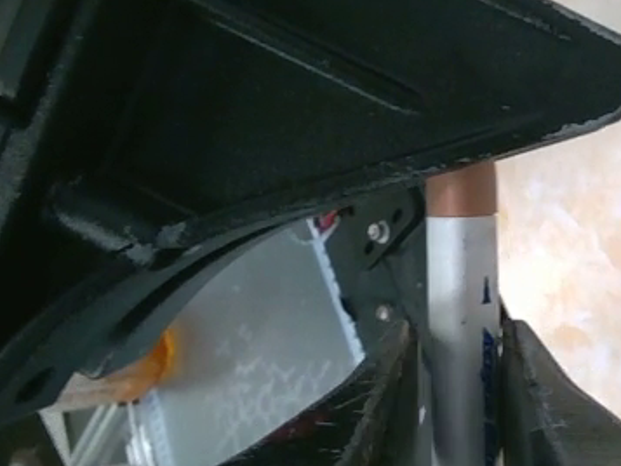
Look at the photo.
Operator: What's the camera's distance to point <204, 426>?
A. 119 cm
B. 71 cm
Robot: B. 71 cm
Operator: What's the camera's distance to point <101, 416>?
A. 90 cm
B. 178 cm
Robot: A. 90 cm
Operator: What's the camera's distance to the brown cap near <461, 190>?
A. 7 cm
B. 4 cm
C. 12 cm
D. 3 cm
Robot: C. 12 cm
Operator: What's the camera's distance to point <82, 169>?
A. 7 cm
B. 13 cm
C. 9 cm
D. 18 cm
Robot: B. 13 cm
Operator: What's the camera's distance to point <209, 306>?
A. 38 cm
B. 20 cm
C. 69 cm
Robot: C. 69 cm
